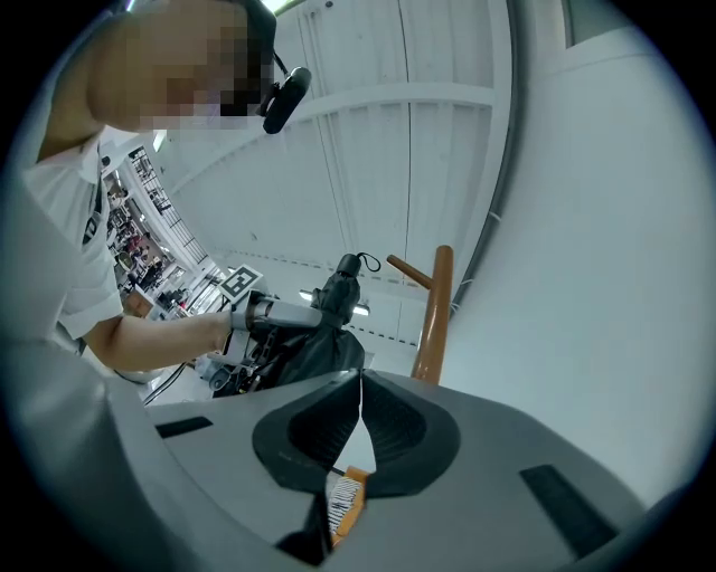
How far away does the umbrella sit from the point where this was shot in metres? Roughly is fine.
0.2 m
